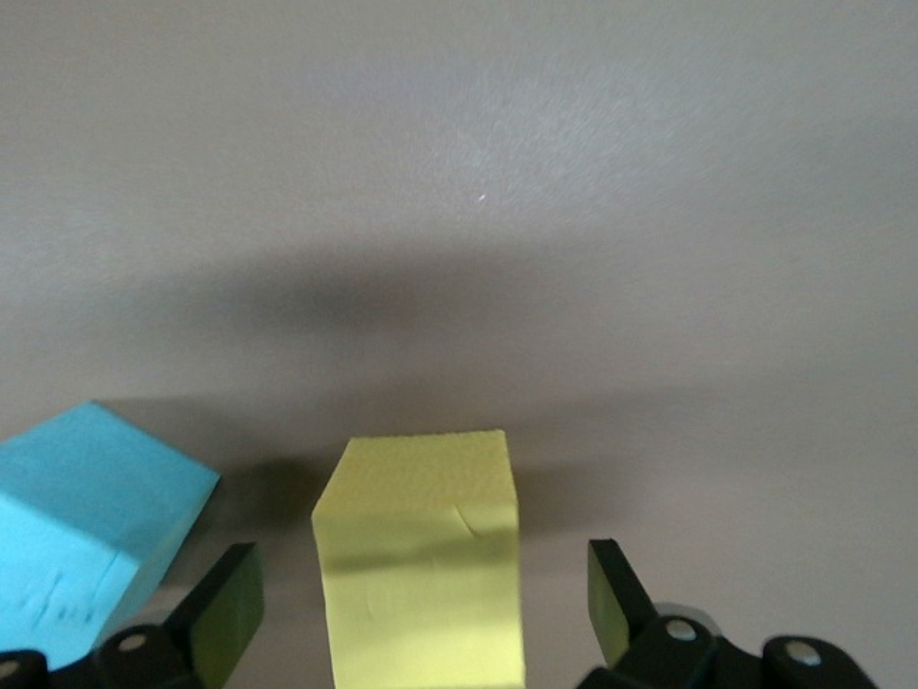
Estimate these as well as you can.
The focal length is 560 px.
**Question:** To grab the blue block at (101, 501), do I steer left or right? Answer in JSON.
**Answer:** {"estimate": "left"}

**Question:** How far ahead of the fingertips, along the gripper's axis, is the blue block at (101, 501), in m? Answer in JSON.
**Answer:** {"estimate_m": 0.017}

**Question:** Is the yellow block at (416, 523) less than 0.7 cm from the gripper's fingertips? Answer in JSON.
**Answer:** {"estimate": false}

